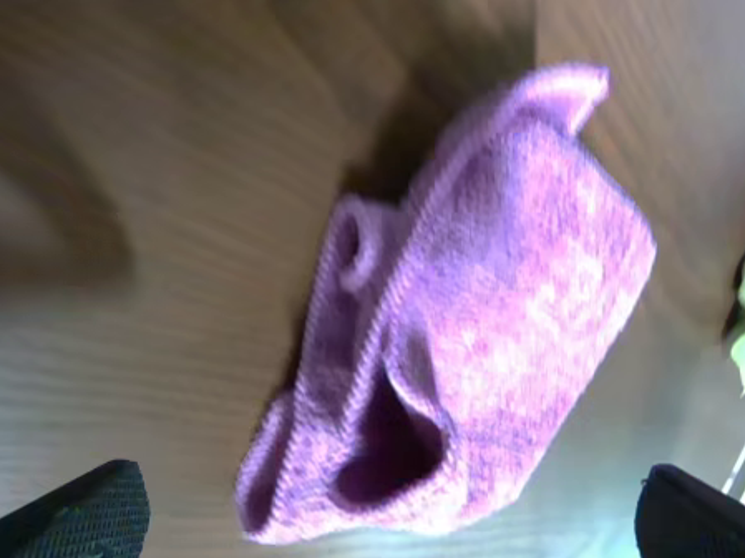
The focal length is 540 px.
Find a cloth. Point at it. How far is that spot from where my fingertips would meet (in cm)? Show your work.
Where the fingertips would meet: at (380, 491), depth: about 9.5 cm
Cloth: at (478, 283), depth: about 15.1 cm
Forward = object depth - fingertip depth = 15.1 - 9.5 = 5.6 cm
Right of the fingertips: about 2.7 cm
Down from the fingertips: about -3.8 cm
Total distance = sqrt(forward^2 + right^2 + down^2) = sqrt(5.6^2 + 2.7^2 + (-3.8)^2) = 7.3 cm
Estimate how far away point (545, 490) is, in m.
0.35
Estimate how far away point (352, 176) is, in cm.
15.6
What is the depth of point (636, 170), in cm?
27.2
